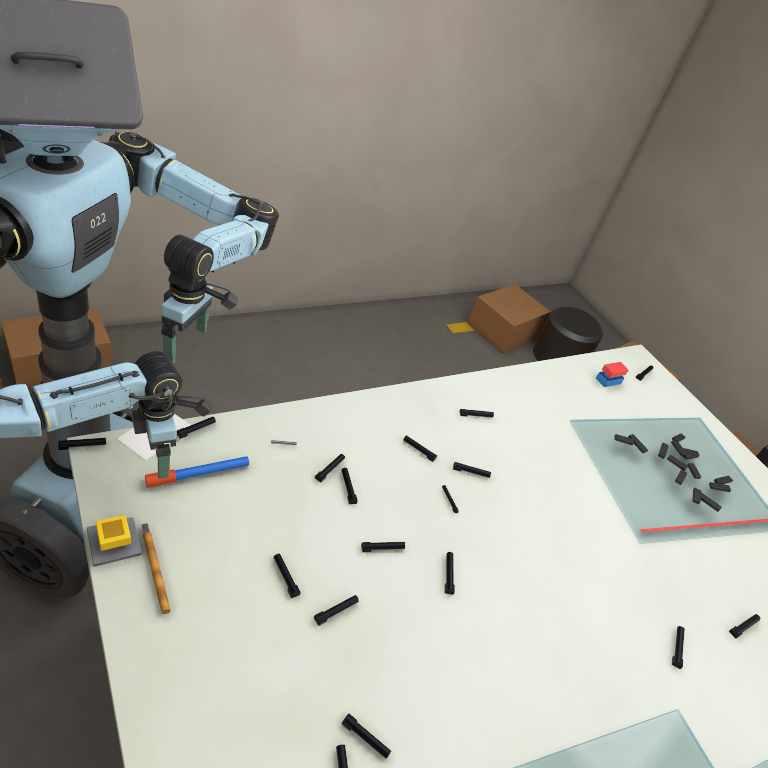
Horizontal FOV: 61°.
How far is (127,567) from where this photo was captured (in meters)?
1.229

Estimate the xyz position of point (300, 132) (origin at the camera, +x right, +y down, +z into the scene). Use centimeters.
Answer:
(-32.8, -98.8, 256.1)

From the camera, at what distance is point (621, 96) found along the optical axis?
3.142 meters

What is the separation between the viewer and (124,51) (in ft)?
3.701

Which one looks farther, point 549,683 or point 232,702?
point 549,683

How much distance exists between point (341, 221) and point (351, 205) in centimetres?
8.6

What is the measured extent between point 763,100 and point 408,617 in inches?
110.03

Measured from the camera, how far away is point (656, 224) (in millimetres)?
3397

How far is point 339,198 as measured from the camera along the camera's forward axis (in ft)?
9.361

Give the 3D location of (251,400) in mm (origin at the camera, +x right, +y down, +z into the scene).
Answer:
(-543, 68, 2670)

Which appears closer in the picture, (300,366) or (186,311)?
(186,311)

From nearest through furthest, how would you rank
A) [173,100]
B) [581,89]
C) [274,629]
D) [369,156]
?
[274,629]
[173,100]
[369,156]
[581,89]

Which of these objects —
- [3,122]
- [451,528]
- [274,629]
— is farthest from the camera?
[451,528]

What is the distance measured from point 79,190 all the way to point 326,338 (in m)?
1.850

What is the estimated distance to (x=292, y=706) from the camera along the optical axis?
3.660 feet

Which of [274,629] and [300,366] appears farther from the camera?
[300,366]

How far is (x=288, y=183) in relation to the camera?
2.694 metres

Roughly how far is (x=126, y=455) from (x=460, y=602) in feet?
2.547

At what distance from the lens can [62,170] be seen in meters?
1.257

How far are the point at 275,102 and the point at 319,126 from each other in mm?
210

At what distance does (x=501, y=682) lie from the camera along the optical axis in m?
1.232

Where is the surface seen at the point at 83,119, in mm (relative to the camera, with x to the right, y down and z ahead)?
(-504, -444, 1094)

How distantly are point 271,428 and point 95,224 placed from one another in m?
0.586
